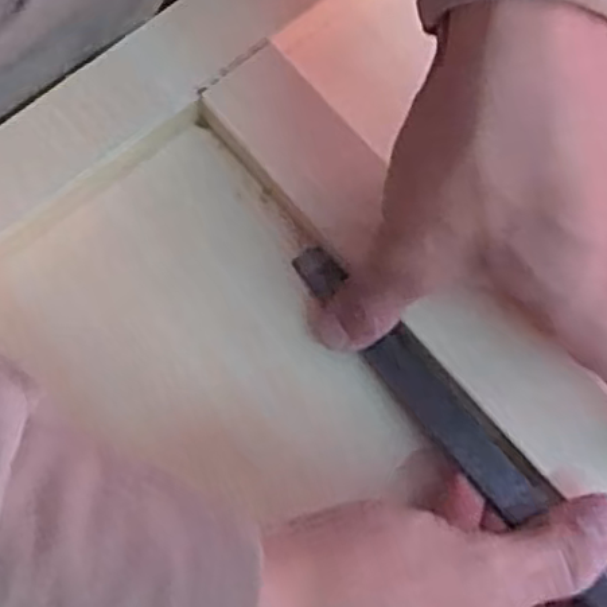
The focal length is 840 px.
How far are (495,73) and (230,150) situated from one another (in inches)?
5.46

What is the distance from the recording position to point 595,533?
0.28 meters

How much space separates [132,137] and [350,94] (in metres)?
0.09

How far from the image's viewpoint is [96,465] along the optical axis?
0.701ft

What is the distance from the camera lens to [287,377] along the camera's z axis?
31.9 centimetres

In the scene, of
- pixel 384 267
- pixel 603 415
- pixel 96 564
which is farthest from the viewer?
pixel 603 415

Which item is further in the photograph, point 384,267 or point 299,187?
point 299,187

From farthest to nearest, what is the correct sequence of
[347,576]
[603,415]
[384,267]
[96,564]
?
[603,415] > [384,267] > [347,576] > [96,564]

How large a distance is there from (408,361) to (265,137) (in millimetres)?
99

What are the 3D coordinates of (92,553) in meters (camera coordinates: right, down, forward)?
(-0.049, 0.058, 0.200)

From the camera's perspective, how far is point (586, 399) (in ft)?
1.00

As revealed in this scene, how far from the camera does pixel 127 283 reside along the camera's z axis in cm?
32.6

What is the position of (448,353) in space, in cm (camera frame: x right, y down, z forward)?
(5.2, 1.7, 30.6)

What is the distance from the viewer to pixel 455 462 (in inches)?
11.89

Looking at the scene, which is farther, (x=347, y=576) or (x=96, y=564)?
(x=347, y=576)

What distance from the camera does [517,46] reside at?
8.68 inches

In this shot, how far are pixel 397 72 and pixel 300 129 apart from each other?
0.179 ft

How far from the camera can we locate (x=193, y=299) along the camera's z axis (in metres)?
0.33

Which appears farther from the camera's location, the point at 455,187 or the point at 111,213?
the point at 111,213

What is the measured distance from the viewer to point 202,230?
0.33 m

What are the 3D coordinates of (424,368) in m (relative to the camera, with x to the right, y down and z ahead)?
(0.044, 0.023, 0.308)

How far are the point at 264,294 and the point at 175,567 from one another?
137mm

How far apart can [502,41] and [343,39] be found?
0.14m
